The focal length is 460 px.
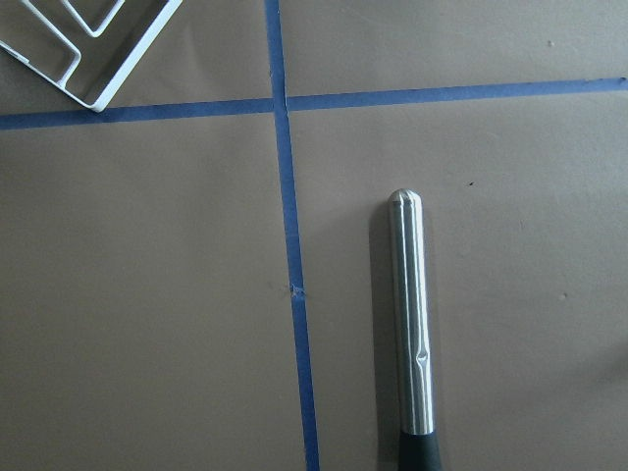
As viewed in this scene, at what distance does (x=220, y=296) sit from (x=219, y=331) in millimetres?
25

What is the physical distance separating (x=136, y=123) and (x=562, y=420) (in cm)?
39.1

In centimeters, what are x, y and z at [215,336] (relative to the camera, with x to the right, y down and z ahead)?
(-7.1, 7.0, 32.7)

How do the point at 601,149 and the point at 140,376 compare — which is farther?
the point at 601,149

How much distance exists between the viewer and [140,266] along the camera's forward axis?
31.9 cm

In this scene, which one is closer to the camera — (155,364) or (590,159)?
(155,364)

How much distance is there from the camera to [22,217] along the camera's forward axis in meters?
0.309

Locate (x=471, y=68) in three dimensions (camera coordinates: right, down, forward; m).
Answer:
(0.116, -0.126, 0.337)

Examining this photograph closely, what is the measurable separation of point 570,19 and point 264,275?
0.300 m

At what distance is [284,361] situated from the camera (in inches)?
13.11

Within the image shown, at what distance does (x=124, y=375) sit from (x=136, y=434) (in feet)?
0.143

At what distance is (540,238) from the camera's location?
349 mm

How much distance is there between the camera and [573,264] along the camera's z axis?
1.157ft

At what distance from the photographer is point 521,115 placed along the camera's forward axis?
343mm

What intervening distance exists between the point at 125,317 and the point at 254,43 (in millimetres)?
212

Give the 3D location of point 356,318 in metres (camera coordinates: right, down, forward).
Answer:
(0.031, 0.059, 0.338)

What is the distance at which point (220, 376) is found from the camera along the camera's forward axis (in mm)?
329

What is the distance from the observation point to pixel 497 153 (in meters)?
0.342

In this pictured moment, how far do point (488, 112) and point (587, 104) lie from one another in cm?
8.0

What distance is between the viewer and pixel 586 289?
1.164 ft
